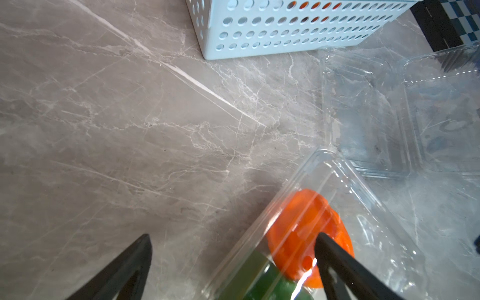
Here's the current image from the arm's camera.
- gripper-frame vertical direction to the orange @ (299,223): down
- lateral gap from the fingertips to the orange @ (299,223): right 2.1 inches
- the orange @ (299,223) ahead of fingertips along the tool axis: 1.4 inches
